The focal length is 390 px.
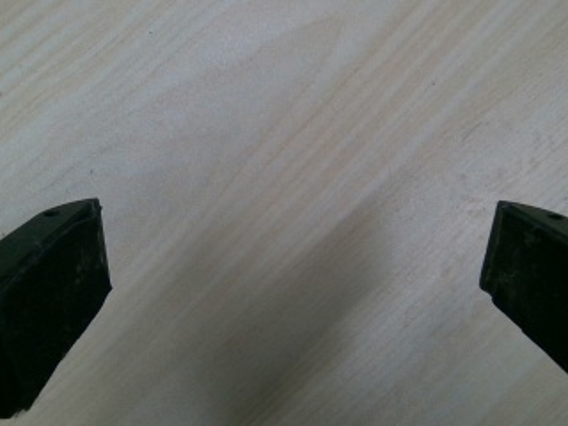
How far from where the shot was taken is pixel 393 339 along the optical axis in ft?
0.42

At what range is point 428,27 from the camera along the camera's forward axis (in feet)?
0.44

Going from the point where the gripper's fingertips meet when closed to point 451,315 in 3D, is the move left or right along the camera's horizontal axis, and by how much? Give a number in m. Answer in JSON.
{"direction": "right", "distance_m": 0.051}

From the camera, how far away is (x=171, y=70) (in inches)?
5.01

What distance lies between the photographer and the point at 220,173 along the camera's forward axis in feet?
0.42

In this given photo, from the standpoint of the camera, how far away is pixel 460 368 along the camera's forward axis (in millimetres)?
131

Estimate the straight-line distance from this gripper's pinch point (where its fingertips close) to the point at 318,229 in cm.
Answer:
1.6

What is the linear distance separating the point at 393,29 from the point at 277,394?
129mm

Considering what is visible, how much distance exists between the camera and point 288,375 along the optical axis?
4.96 inches

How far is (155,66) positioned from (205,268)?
0.228 feet

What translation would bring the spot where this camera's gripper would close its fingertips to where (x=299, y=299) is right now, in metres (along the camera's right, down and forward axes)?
(0.000, 0.021, 0.014)

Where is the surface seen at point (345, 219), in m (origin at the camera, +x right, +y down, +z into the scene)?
(0.020, 0.002, 0.130)

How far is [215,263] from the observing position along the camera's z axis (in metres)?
0.13

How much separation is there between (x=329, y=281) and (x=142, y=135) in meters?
0.08

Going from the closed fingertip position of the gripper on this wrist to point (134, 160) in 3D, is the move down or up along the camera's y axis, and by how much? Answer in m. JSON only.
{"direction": "up", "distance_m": 0.025}

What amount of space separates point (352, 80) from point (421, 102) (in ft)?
0.08

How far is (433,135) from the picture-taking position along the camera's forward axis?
0.13 metres

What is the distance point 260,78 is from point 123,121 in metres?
0.05

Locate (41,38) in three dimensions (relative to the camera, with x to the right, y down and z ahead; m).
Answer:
(-0.081, -0.058, 0.124)

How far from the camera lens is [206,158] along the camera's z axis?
127mm

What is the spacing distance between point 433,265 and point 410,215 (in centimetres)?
1.8

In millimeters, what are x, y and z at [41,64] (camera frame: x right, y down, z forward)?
(-81, -49, 124)
